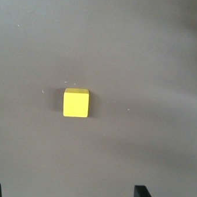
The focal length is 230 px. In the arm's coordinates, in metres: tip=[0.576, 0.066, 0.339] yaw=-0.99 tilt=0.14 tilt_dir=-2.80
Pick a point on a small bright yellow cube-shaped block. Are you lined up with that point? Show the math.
Small bright yellow cube-shaped block: at (76, 102)
Going straight down, the gripper lands at: (82, 102)
Gap right in the image ~ -0.013 m
Gap up in the image ~ 0.000 m
Image right, in the arm's axes = (cos(yaw), sin(yaw)) = (cos(-0.99), sin(-0.99)) = (0.549, -0.836)
Image up, in the arm's axes = (-sin(yaw), cos(yaw)) = (0.836, 0.549)
Move = gap right * image right + gap up * image up = -0.013 * (0.549, -0.836) + 0.000 * (0.836, 0.549) = (-0.007, 0.011) m
New position = tip + move = (0.576, 0.066) + (-0.007, 0.011) = (0.569, 0.077) m
Distance to move = sqrt((-0.007)**2 + 0.011**2) = 0.013 m
Lined up (within 0.02 m)? 0.013 < 0.02, so yes
